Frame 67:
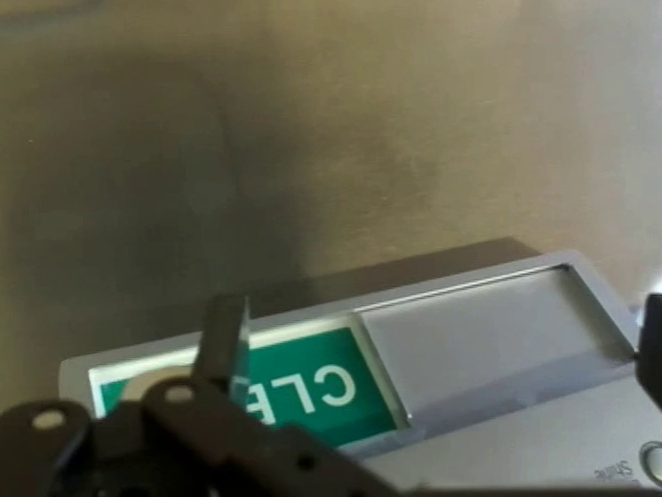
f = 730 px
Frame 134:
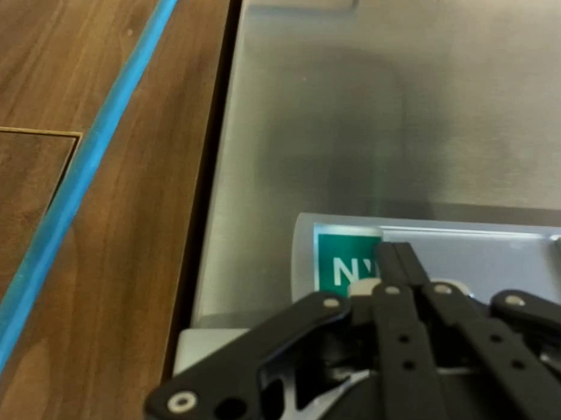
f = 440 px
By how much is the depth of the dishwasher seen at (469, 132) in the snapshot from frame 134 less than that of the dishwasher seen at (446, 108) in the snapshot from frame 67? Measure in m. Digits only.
0.082
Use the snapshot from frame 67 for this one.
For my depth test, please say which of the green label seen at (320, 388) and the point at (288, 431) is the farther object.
green label seen at (320, 388)
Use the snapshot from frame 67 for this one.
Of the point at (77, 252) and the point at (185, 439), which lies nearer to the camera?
point at (185, 439)
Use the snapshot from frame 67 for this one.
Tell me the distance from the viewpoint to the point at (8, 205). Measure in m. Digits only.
0.239
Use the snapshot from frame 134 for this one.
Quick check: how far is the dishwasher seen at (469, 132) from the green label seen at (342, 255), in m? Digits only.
0.115
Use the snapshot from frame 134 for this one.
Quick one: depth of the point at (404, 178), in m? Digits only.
0.215
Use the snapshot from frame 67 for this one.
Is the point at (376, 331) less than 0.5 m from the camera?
Yep.
